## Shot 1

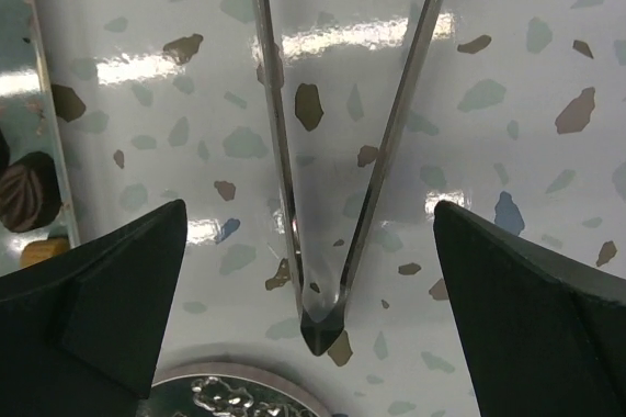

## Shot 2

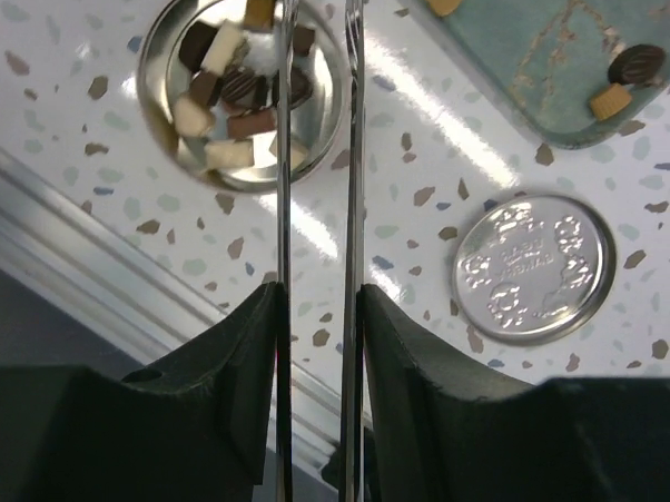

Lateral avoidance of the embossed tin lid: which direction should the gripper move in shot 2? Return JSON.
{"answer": "left"}
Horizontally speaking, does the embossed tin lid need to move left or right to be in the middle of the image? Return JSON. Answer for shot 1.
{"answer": "right"}
